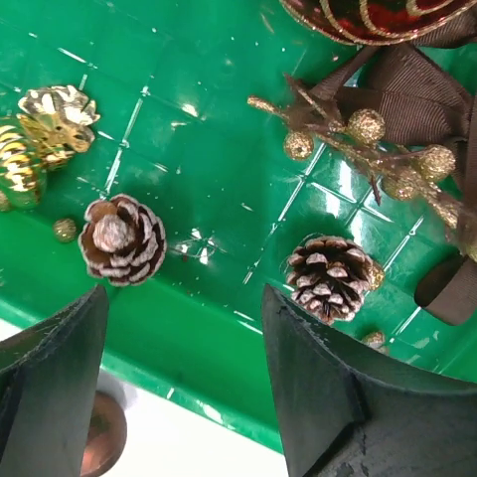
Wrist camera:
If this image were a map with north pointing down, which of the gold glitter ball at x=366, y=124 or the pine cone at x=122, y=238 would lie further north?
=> the pine cone
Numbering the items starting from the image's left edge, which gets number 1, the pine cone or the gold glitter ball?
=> the pine cone
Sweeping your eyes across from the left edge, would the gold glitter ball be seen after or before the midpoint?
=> after
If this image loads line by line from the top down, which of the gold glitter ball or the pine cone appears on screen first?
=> the gold glitter ball
